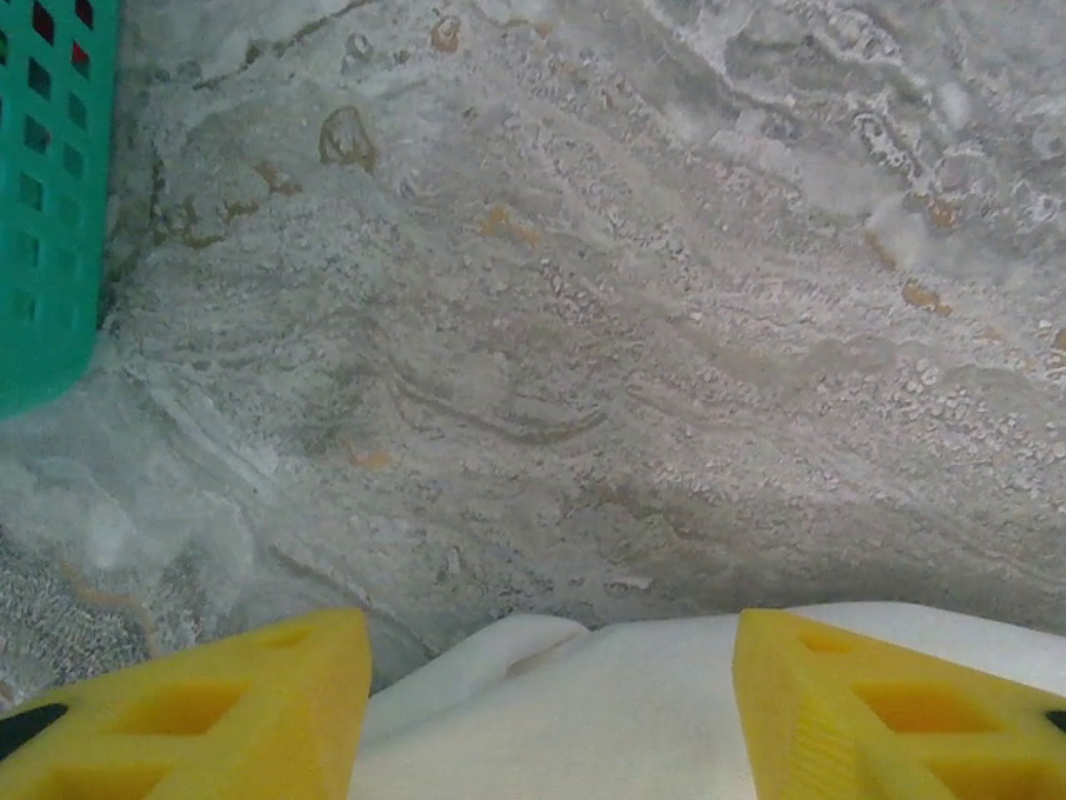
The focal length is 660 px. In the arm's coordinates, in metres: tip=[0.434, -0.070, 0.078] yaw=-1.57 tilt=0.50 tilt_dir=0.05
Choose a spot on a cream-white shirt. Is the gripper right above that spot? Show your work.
Cream-white shirt: pixel (583, 734)
Where the gripper would land: (556, 568)
Offset right in the picture ≈ 0.006 m
Offset up in the picture ≈ -0.032 m
Picture right, in the arm's axes = (cos(yaw), sin(yaw)) = (cos(-1.57), sin(-1.57)) = (0.001, -1.000)
Picture up, in the arm's axes = (-sin(yaw), cos(yaw)) = (1.000, 0.001)
Move = offset right · picture right + offset up · picture up = 0.006 · (0.001, -1.000) + (-0.032) · (1.000, 0.001) = (-0.032, -0.006) m
New position = tip + move = (0.434, -0.070) + (-0.032, -0.006) = (0.402, -0.076) m
Length of the move = √((-0.032)² + (-0.006)²) = 0.033 m
Lined up (within 0.02 m)? 0.033 ≥ 0.02, so no
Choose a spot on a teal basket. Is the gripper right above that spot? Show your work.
Teal basket: pixel (42, 200)
Where the gripper would land: (556, 568)
Offset right in the picture ≈ -0.099 m
Offset up in the picture ≈ 0.075 m
Picture right, in the arm's axes = (cos(yaw), sin(yaw)) = (cos(-1.57), sin(-1.57)) = (0.001, -1.000)
Picture up, in the arm's axes = (-sin(yaw), cos(yaw)) = (1.000, 0.001)
Move = offset right · picture right + offset up · picture up = -0.099 · (0.001, -1.000) + 0.075 · (1.000, 0.001) = (0.075, 0.099) m
New position = tip + move = (0.434, -0.070) + (0.075, 0.099) = (0.509, 0.029) m
Length of the move = √(0.075² + 0.099²) = 0.124 m
Lined up (within 0.02 m)? 0.124 ≥ 0.02, so no
